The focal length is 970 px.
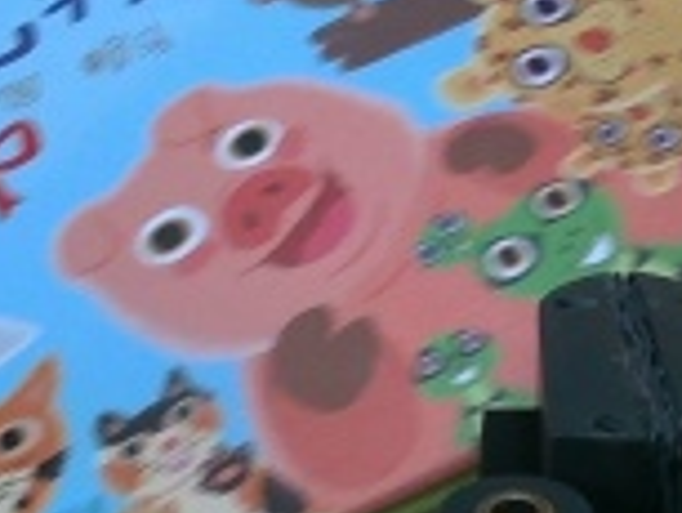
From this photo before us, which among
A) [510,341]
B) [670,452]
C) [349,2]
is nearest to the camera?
[670,452]

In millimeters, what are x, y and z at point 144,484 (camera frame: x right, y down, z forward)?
(-22, 27, 121)

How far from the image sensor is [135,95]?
0.165 m

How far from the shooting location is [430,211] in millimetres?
133

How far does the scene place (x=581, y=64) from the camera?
0.141 meters

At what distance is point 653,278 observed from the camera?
97 millimetres

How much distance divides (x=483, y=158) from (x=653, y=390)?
6.3 centimetres

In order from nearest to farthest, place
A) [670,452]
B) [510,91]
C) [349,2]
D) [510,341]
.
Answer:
[670,452]
[510,341]
[510,91]
[349,2]

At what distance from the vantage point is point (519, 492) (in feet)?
0.235

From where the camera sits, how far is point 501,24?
15.1 centimetres

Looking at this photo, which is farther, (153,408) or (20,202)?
(20,202)

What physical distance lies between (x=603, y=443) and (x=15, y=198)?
0.112m

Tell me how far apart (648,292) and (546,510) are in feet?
0.102

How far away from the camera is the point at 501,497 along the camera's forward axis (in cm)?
7.2

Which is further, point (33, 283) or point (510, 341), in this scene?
point (33, 283)

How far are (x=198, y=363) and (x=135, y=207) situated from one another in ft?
0.103

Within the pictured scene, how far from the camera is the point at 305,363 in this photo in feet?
0.406

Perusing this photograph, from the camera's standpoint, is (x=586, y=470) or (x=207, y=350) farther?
(x=207, y=350)

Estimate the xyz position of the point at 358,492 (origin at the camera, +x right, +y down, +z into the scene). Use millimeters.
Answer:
(2, 27, 111)

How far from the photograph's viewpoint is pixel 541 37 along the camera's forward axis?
0.147 m

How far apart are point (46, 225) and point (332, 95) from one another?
4.6 centimetres

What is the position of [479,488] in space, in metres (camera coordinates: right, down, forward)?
(0.011, 0.018, 0.073)

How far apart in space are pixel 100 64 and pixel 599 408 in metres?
0.121
